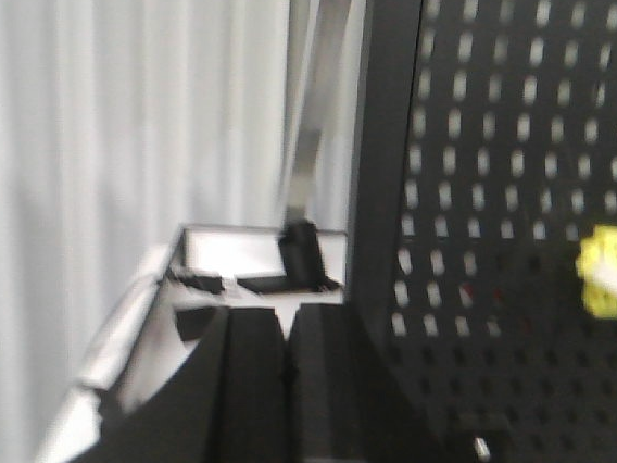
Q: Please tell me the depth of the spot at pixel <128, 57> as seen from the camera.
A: I'd estimate 91.4 cm.
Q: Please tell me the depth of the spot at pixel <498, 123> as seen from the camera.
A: I'd estimate 24.0 cm.
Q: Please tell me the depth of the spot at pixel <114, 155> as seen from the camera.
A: I'd estimate 93.2 cm.
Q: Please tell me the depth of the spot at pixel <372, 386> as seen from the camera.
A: I'd estimate 8.7 cm.
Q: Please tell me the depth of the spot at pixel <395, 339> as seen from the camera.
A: I'd estimate 26.4 cm.
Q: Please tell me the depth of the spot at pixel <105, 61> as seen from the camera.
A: I'd estimate 88.2 cm.
